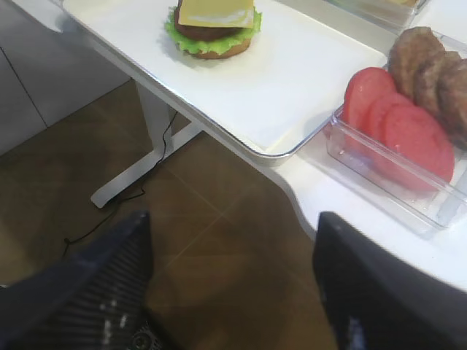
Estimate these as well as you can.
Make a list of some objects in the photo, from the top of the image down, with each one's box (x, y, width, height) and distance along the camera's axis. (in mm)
1. white tray: [63, 0, 323, 157], 391 mm
2. brown meat patty: [174, 0, 68, 42], 406 mm
3. green lettuce leaf: [165, 7, 97, 48], 404 mm
4. brown meat patty: [388, 27, 56, 74], 355 mm
5. clear plastic container: [326, 34, 141, 194], 301 mm
6. brown burger bun: [187, 39, 64, 21], 419 mm
7. brown meat patty: [414, 52, 47, 66], 343 mm
8. red tomato slice: [343, 67, 53, 63], 321 mm
9. red tomato slice: [362, 92, 51, 49], 314 mm
10. red tomato slice: [374, 106, 81, 86], 320 mm

